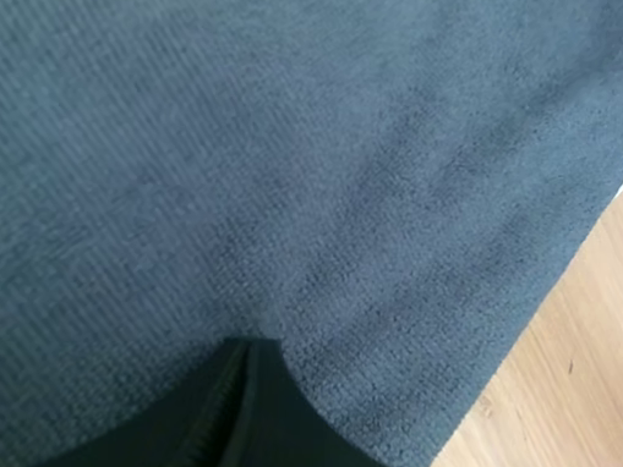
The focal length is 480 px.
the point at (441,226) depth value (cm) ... 15.8
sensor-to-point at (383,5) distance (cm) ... 15.7
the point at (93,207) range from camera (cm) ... 11.2
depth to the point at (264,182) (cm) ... 13.2
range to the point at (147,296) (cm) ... 11.5
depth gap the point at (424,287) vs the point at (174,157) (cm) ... 2.9
